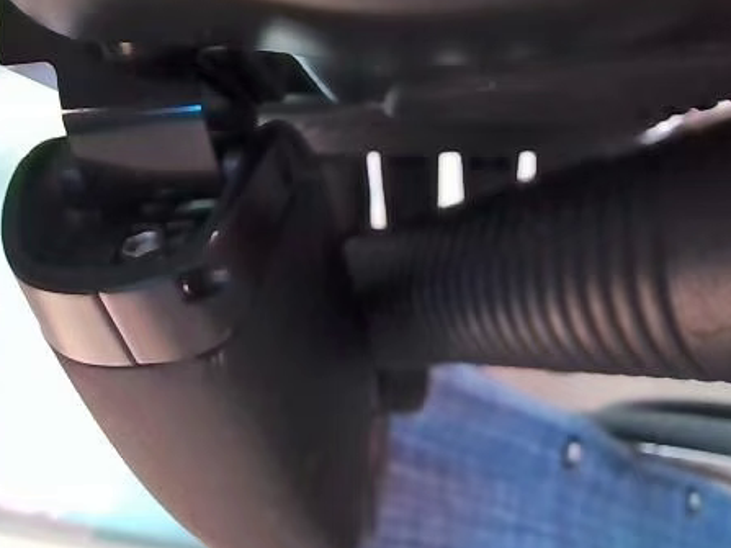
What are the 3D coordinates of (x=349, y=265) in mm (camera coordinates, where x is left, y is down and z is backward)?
(3, -1, -83)

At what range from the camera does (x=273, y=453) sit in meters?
0.069

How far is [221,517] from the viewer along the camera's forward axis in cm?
7.6

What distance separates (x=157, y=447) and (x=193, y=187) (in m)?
0.035

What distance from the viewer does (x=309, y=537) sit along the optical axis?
0.079 m

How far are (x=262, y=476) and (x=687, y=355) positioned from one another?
0.060 meters

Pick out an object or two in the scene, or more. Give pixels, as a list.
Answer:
- black ribbed rubber push handle (587,293)

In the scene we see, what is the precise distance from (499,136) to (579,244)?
0.019 meters

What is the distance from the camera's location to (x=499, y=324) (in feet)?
0.228

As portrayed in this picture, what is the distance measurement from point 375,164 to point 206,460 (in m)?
0.058

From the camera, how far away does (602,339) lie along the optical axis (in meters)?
0.061

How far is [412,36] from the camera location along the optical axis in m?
0.051

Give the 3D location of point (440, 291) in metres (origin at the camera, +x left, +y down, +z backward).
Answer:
(-0.011, 0.003, -0.074)

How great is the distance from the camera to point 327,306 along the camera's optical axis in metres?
0.072

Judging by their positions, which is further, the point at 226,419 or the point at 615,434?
the point at 615,434

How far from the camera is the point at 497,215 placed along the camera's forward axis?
2.77 inches

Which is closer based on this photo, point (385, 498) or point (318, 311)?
point (318, 311)
